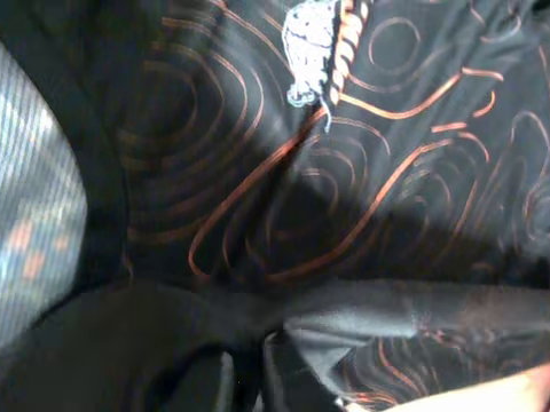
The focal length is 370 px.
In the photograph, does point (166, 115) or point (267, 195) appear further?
point (267, 195)

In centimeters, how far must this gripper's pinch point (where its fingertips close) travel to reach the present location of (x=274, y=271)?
12.1

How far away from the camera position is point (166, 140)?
0.554ft

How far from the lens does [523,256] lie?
0.40 meters

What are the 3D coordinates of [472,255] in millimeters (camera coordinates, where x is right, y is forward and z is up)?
(175, 341, -44)

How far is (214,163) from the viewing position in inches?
7.24

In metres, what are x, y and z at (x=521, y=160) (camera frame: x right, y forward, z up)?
(0.230, 0.362, 0.042)

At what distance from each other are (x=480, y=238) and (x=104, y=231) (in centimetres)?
31.9

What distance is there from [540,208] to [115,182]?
0.42m

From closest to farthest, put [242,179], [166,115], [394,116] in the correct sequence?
[166,115]
[242,179]
[394,116]

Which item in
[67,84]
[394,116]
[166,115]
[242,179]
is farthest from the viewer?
[394,116]

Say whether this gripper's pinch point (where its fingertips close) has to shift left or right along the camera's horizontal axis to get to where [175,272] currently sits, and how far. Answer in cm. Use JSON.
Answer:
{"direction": "left", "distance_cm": 4.2}

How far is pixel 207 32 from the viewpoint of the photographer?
170 millimetres

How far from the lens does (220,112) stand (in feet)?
0.59

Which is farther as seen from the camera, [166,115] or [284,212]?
[284,212]

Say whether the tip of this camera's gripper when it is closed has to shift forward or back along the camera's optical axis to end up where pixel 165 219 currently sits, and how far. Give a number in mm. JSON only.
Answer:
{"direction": "forward", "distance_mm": 80}

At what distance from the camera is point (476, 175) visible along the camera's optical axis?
12.60 inches

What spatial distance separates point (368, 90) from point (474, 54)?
0.12 metres

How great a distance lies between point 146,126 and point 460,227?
0.885 ft

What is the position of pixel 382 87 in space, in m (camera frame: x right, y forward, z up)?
(0.068, 0.241, 0.075)

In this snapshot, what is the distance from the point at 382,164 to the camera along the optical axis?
0.826ft

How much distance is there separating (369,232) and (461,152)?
4.43 inches

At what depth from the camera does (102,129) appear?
5.94 inches

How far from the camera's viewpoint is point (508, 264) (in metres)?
0.38

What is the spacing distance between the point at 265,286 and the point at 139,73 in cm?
12.9

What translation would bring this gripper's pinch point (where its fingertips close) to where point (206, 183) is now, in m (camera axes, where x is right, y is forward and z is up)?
(-0.026, 0.088, 0.045)
